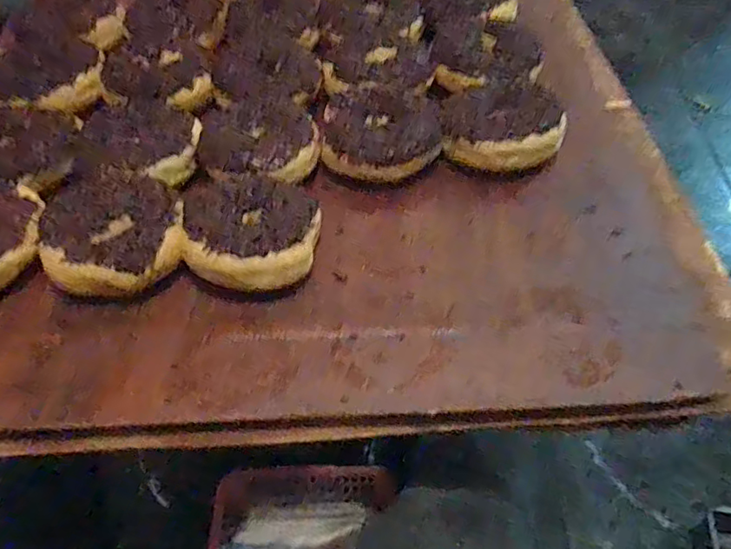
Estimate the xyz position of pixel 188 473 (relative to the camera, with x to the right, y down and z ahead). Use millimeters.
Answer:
(-191, 215, 614)

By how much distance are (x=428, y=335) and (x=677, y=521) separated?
52.7 cm

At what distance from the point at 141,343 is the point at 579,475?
0.581 m

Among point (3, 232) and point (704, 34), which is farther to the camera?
point (704, 34)

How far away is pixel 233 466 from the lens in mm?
638

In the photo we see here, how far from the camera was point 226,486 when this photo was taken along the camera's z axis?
2.058 ft

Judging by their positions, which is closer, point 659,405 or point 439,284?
point 659,405

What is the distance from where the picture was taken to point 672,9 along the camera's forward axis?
1.456 metres

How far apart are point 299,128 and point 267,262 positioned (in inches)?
5.23

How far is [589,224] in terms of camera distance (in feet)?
1.313

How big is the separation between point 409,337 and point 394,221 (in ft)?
0.322

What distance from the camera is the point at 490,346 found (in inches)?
13.45

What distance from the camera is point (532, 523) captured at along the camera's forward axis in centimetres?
68.4

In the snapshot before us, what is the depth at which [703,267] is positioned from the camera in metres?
0.379

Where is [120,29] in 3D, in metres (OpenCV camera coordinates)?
(-0.235, -0.234, 0.544)

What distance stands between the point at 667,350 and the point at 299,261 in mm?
228

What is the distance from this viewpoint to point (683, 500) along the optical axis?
68.5cm

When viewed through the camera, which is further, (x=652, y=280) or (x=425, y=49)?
(x=425, y=49)

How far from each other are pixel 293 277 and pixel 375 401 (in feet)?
0.307

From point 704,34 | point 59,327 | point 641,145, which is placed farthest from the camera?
point 704,34

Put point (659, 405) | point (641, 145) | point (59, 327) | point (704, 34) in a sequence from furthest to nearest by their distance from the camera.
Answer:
point (704, 34), point (641, 145), point (59, 327), point (659, 405)

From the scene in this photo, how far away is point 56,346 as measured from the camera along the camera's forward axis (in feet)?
1.144

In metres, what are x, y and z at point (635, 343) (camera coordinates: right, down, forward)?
(0.162, 0.041, 0.341)
